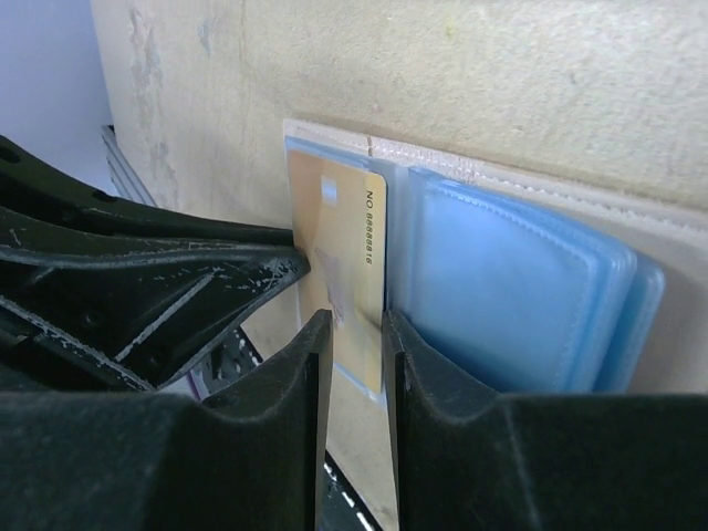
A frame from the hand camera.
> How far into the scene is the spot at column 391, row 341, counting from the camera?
Roughly 11.5 centimeters from the viewpoint.
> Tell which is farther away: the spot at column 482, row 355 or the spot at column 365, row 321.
The farther one is the spot at column 365, row 321.
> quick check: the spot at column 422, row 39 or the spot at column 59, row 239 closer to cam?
Going with the spot at column 422, row 39.
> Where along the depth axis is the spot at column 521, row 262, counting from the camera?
The spot at column 521, row 262 sits about 11.2 centimeters away.
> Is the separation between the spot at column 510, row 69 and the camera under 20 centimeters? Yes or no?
Yes.
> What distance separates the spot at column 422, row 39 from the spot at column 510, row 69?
2.9 centimeters
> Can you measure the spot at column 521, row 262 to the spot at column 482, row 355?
The distance is about 3.2 centimeters.
